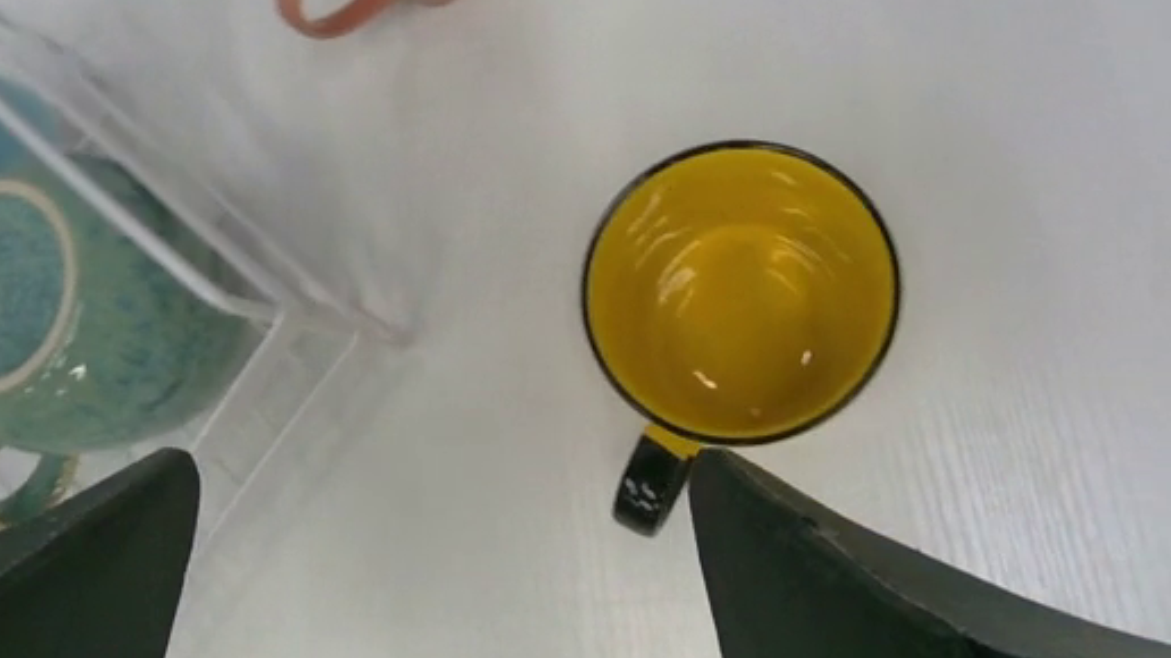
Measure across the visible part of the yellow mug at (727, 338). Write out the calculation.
Real size ≈ 8.5 cm
Edge pixels: (627, 187), (792, 434)
Apparent size = √((792 - 627)² + (434 - 187)²) = 297 px
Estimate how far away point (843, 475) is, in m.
0.315
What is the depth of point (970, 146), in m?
0.313
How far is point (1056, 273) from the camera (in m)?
0.300
